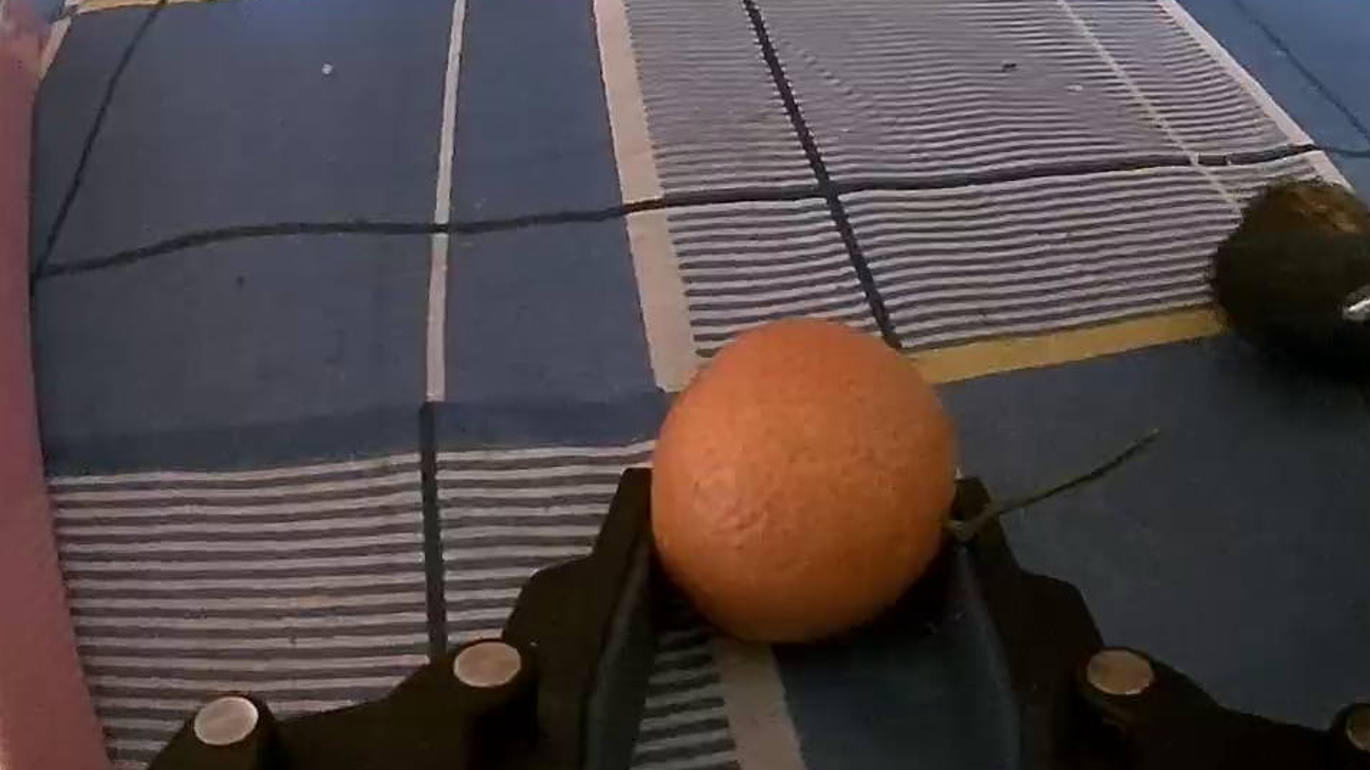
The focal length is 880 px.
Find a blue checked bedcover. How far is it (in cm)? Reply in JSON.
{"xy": [473, 88], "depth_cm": 18.8}
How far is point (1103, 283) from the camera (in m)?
0.17
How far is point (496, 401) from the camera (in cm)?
13.2
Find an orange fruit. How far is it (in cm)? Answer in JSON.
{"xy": [807, 457], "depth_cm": 9.4}
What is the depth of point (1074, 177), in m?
0.19
